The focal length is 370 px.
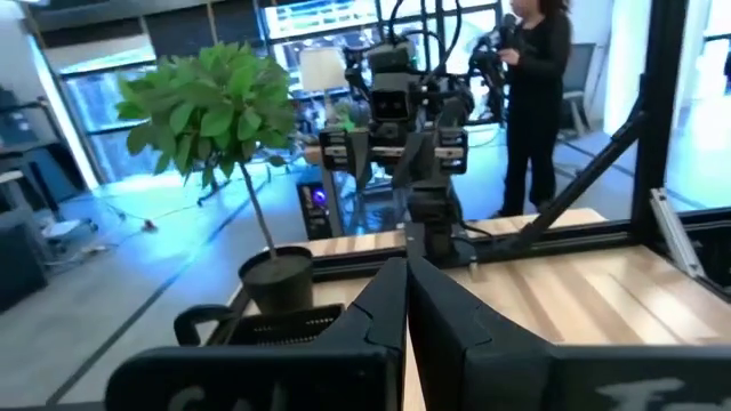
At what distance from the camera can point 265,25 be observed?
417.1cm

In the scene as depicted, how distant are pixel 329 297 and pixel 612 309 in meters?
0.438

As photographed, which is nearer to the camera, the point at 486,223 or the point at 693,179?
the point at 486,223

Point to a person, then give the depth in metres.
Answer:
(537, 93), 1.888 metres

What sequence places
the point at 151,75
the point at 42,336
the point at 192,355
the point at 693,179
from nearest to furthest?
the point at 192,355 → the point at 151,75 → the point at 42,336 → the point at 693,179

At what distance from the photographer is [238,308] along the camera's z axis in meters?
0.626

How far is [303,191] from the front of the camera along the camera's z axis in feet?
8.449

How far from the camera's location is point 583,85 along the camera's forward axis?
287.1 centimetres

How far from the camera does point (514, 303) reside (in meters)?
0.569

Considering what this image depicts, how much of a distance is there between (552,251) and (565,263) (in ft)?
0.111

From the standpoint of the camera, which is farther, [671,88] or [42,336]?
[42,336]

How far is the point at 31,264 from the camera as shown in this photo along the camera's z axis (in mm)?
2738

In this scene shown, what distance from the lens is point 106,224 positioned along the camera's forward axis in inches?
150.84

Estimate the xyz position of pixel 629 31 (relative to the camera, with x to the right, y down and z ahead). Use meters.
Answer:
(2.328, -1.591, 3.269)

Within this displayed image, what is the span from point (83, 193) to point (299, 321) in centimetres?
503.6

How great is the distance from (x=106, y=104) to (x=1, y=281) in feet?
8.524

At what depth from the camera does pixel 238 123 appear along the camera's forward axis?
42.3 cm

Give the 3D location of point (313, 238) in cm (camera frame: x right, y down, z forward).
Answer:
(-39.1, 20.1, 260.1)
